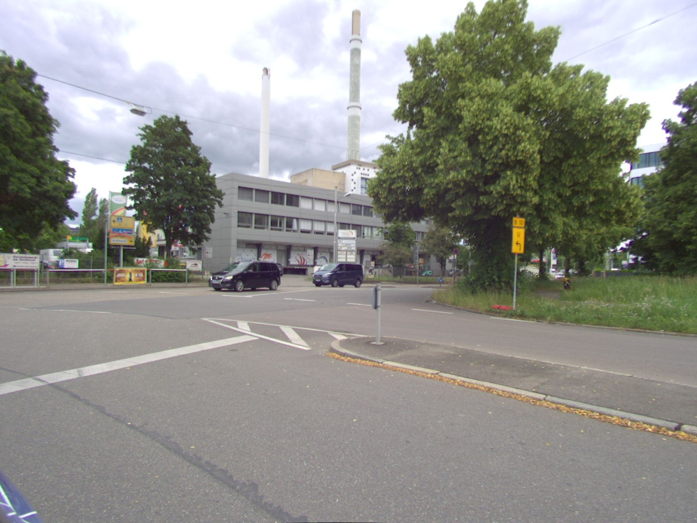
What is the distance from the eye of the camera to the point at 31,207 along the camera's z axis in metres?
28.1

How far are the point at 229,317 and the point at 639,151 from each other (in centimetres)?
1487

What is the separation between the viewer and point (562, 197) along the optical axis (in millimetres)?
18343

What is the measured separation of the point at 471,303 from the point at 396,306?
3047mm

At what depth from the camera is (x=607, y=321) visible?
41.9 feet

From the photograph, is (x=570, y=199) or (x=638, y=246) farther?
(x=638, y=246)

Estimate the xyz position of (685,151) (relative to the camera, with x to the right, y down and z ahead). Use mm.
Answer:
(22361, -7141, 29482)

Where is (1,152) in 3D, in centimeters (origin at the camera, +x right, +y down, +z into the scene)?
(-1735, -528, 2123)

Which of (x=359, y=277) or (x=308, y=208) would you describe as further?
(x=308, y=208)

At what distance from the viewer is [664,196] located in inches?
1246

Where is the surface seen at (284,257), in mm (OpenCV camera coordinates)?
(-9316, -512, 63016)

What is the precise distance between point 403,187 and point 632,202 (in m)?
8.63

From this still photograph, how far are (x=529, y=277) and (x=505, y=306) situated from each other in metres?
3.65

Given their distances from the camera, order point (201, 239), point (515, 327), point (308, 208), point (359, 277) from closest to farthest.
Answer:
1. point (515, 327)
2. point (201, 239)
3. point (359, 277)
4. point (308, 208)

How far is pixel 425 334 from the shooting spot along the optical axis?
9.89 metres

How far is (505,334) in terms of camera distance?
10320mm

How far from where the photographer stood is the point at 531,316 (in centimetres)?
1471

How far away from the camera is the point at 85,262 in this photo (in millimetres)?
26056

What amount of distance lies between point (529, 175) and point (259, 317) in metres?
10.7

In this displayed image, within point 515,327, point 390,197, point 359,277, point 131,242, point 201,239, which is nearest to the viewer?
point 515,327

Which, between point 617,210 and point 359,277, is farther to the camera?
point 359,277

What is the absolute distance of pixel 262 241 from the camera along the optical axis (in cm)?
5721

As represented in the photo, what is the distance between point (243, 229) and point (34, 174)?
3260 centimetres
